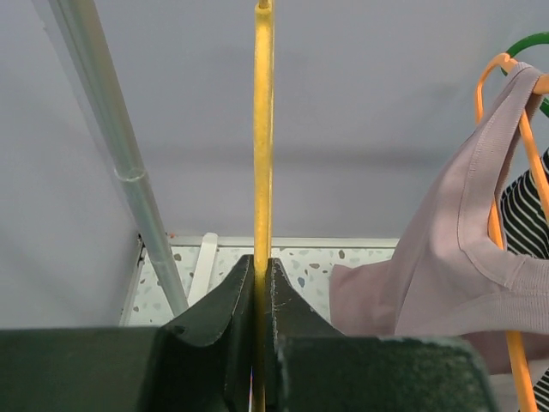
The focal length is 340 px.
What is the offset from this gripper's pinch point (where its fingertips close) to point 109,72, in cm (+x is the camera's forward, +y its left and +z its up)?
(4.1, 8.9, 10.2)

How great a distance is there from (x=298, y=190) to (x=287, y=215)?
0.237ft

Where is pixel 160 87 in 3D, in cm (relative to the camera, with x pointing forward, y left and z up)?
(43.8, 15.7, 16.0)

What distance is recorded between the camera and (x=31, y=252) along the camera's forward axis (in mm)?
374

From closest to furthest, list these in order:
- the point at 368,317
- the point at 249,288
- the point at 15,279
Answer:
1. the point at 249,288
2. the point at 15,279
3. the point at 368,317

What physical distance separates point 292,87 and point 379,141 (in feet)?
0.545

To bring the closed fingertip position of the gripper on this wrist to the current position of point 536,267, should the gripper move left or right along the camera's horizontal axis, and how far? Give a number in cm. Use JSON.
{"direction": "right", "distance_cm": 16.4}

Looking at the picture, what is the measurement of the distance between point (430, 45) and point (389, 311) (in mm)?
412

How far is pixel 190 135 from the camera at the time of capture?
498mm

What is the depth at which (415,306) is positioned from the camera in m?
0.350

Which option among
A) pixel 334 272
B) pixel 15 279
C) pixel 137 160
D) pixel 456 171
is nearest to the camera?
pixel 137 160

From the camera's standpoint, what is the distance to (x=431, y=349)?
3.3 centimetres

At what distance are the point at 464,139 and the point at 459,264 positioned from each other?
0.327 meters

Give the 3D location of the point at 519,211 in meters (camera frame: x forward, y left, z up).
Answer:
(0.386, -0.279, -0.003)

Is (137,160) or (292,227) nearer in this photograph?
(137,160)

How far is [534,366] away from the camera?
0.210 meters

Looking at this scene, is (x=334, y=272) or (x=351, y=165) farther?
(x=334, y=272)

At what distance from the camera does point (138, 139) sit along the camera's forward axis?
50.2 centimetres

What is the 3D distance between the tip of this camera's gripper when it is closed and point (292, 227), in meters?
0.528

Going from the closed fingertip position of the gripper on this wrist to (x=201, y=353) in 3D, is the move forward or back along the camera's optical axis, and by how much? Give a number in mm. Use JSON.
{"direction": "back", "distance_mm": 107}

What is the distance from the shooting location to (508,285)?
21.3 centimetres

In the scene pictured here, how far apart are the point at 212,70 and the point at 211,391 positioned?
1.406 feet

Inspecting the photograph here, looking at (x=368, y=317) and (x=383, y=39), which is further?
(x=368, y=317)

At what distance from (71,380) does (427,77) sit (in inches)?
19.55

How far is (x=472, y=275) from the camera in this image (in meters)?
0.247

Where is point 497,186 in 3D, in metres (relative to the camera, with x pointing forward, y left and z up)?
(0.299, -0.196, 0.020)

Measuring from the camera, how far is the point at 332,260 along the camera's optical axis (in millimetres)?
655
